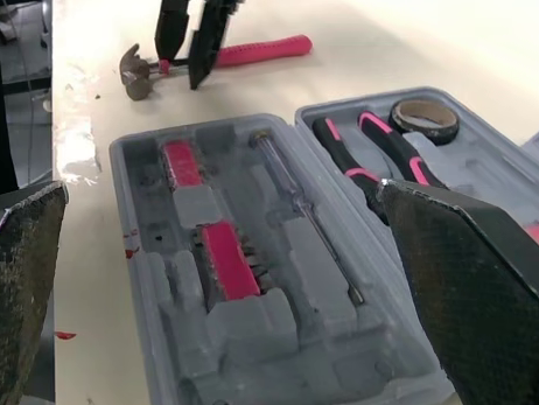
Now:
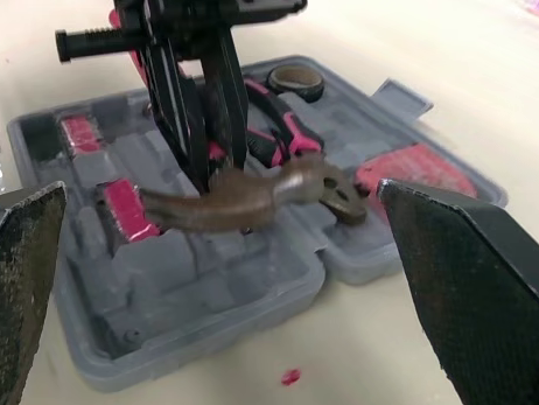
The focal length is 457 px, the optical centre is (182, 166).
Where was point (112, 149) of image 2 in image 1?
[215, 185]
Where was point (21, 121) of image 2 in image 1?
[123, 143]
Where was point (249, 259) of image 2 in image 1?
[360, 337]
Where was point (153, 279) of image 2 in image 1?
[249, 345]
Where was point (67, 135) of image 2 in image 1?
[168, 164]
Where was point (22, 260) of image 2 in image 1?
on the gripper
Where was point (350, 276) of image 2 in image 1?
hidden
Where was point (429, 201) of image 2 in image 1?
on the gripper
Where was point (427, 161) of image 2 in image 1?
out of view
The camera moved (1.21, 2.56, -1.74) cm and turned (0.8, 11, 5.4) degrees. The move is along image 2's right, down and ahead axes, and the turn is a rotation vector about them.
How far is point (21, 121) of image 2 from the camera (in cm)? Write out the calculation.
Match in image 1: (123, 143)
Lens distortion: small
Without the rotation = (123, 143) rotated by (-0.8, -11, -5.4) degrees = (29, 159)
Shift in y = 159 - 121 = 38 px
Pixels from centre = 159 - 166 = -7 px
Depth = (focal length * move down - pixels from centre * move ahead) / shift = (457 * 2.56 - (-7) * (-1.74)) / 38 = (1169.92 - 12.18) / 38 = 1157.74 / 38 = 30.5 cm
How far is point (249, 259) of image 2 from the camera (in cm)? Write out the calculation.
Match in image 1: (360, 337)
Lens distortion: small
Without the rotation = (360, 337) rotated by (-0.8, -11, -5.4) degrees = (280, 322)
Shift in y = 322 - 259 = 63 px
Pixels from centre = 322 - 166 = 156 px
Depth = (focal length * move down - pixels from centre * move ahead) / shift = (457 * 2.56 - 156 * (-1.74)) / 63 = (1169.92 - (-271.44)) / 63 = 1441.36 / 63 = 22.9 cm
